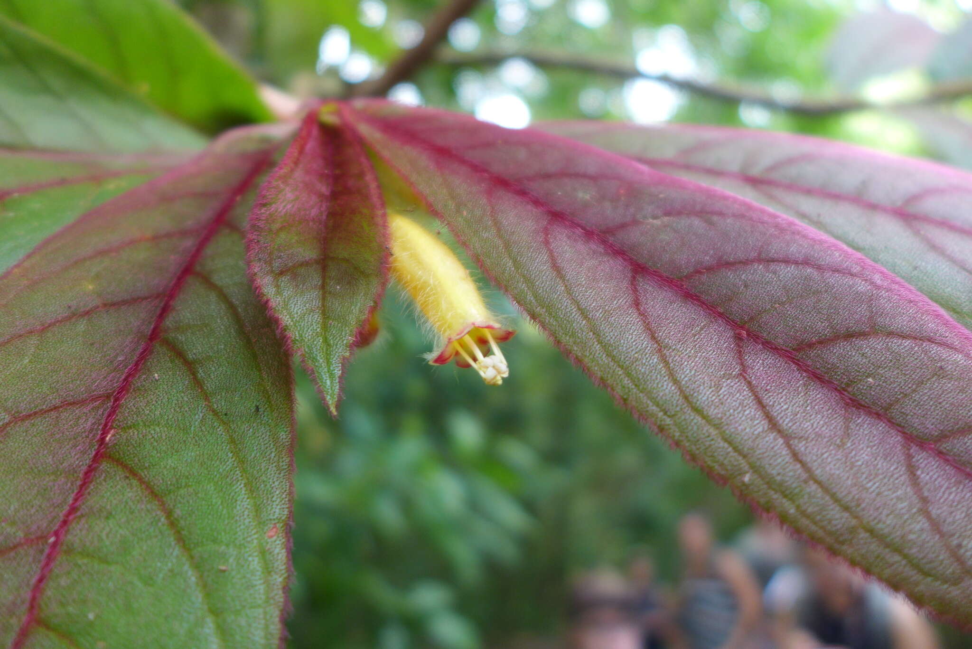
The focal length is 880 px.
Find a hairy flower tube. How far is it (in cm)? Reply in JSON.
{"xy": [448, 300], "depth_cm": 11.2}
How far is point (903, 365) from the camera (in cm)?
9.4
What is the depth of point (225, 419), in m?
0.101
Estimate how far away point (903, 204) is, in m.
0.122
